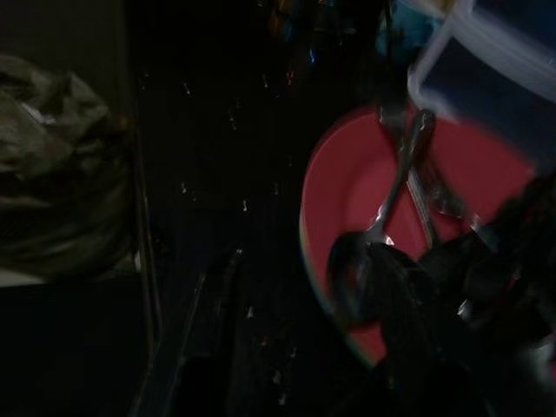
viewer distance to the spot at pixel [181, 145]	0.28 metres
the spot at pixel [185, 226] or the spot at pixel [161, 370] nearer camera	the spot at pixel [161, 370]
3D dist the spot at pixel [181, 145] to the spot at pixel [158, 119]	0.04 metres
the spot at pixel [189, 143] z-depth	0.29 metres
